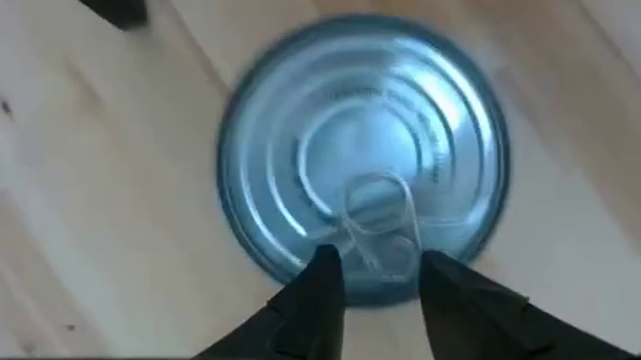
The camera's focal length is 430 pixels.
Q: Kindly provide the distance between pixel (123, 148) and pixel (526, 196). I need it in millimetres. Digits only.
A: 152
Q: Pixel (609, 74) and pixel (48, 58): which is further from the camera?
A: pixel (48, 58)
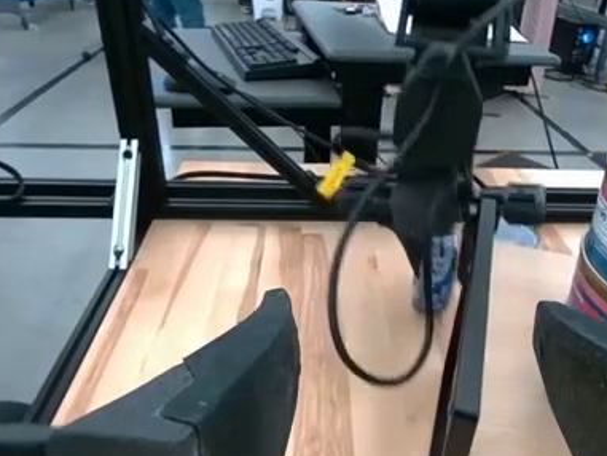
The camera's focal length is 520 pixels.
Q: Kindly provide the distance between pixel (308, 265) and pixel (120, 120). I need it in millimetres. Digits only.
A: 274
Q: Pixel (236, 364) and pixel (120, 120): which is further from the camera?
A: pixel (120, 120)
